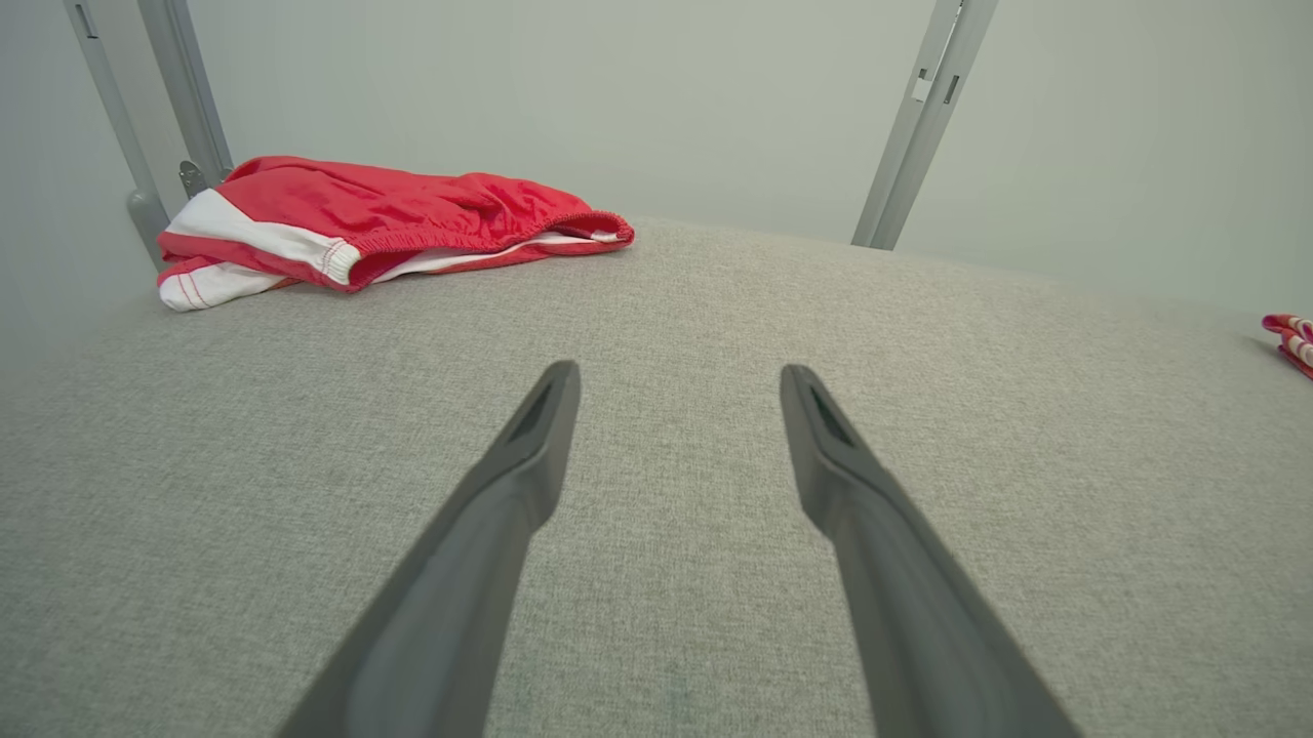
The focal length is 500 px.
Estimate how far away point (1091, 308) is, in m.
0.411
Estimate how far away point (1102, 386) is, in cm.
30.1
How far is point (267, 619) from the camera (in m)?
0.155
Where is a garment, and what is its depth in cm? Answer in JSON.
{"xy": [340, 227], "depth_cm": 31.1}
